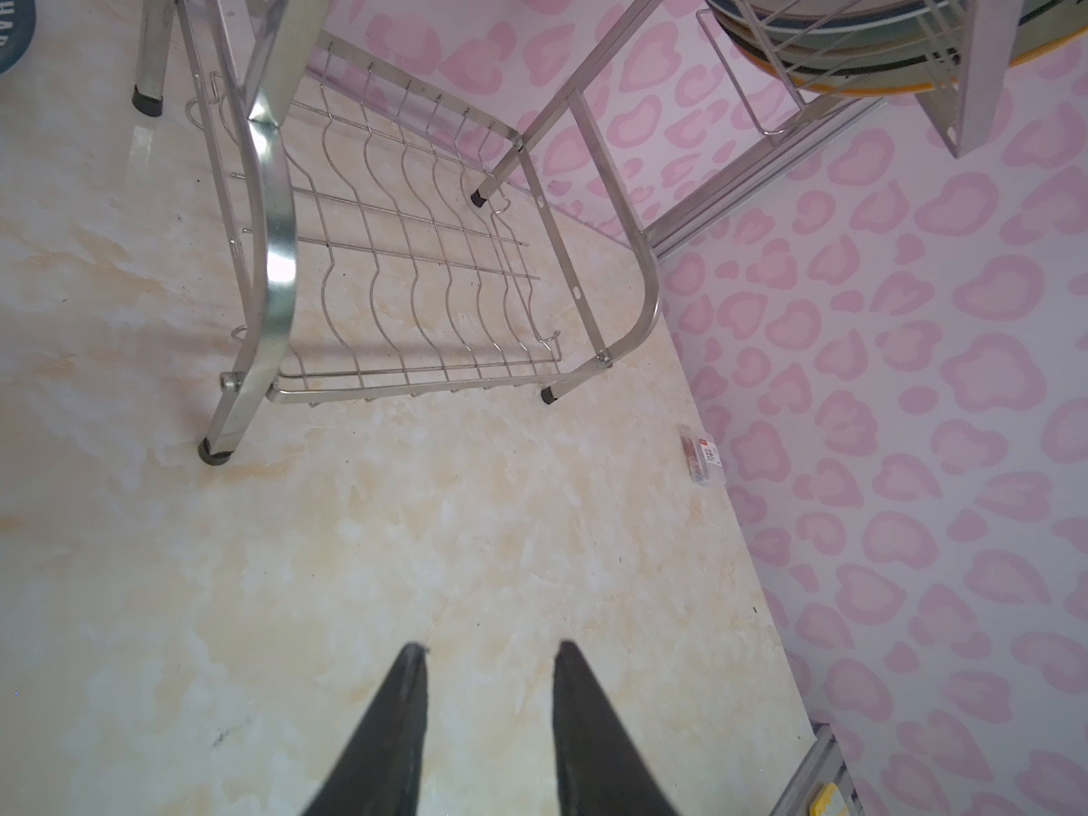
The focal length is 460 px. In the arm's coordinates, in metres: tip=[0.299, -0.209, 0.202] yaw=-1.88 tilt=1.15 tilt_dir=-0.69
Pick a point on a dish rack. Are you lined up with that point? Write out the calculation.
Dish rack: pixel (275, 247)
Spot straight below the gripper: (226, 694)
Error right in the picture: about -0.054 m (measured parallel to the ground, though from here the point appears right of the landing spot)
Error up in the picture: about 0.122 m
Picture right, in the arm's axes = (cos(yaw), sin(yaw)) = (cos(-1.88), sin(-1.88)) = (-0.304, -0.953)
Picture up, in the arm's axes = (-sin(yaw), cos(yaw)) = (0.953, -0.304)
Move = error right * picture right + error up * picture up = -0.054 * (-0.304, -0.953) + 0.122 * (0.953, -0.304) = (0.133, 0.014) m
New position = tip + move = (0.299, -0.209) + (0.133, 0.014) = (0.432, -0.195) m
Distance to move = sqrt(0.133^2 + 0.014^2) = 0.134 m
Lined up (within 0.02 m)? 0.134 >= 0.02, so no
